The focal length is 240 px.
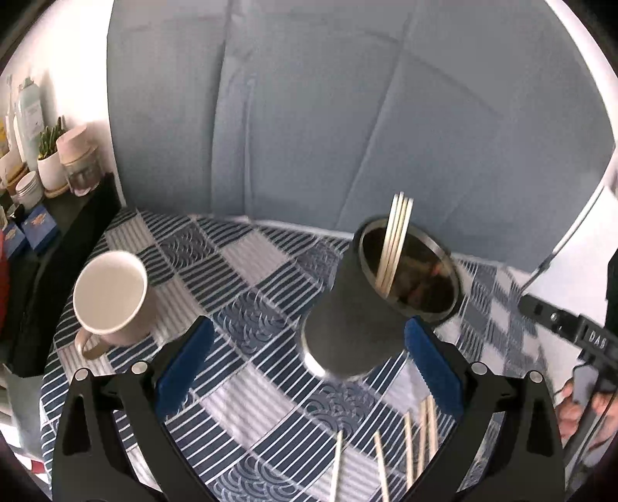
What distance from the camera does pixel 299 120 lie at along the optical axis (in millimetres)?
261

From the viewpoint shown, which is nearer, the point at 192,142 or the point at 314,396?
the point at 314,396

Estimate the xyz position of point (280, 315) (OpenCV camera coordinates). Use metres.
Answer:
(-0.034, 0.080, 0.292)

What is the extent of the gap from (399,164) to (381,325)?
0.24 metres

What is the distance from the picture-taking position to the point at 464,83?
7.93 inches

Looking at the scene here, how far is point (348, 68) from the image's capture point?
0.21 m

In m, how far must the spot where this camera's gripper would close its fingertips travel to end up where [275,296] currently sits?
0.18

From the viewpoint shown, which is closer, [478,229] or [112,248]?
[112,248]

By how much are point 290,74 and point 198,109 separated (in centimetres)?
12.3

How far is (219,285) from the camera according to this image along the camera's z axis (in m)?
0.30

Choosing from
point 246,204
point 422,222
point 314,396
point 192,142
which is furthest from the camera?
point 422,222

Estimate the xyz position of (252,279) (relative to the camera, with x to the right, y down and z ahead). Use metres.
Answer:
(-0.076, 0.038, 0.316)

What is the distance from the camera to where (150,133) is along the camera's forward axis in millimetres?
250

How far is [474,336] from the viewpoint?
342mm

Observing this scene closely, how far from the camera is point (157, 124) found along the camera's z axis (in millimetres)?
244

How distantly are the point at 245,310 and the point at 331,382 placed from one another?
5.44 inches

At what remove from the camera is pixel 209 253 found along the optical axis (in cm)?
32.5

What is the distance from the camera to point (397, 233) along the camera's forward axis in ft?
0.68

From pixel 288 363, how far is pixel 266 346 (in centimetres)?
3.3

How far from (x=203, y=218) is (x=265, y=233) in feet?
0.35

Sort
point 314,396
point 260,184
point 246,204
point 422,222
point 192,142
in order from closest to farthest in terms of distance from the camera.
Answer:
point 314,396 → point 192,142 → point 260,184 → point 246,204 → point 422,222

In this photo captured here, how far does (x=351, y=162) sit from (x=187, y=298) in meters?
0.28

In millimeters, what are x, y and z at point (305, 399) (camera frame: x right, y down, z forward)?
(-3, 165, 229)

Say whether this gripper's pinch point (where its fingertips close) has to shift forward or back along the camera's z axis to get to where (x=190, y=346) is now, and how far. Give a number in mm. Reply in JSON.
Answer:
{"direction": "back", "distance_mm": 49}

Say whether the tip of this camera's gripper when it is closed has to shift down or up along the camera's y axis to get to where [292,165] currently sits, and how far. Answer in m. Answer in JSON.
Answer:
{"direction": "up", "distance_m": 0.153}

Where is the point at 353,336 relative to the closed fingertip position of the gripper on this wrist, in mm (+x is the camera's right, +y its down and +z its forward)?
(38, 34, 54)

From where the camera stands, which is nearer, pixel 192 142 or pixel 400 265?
pixel 400 265
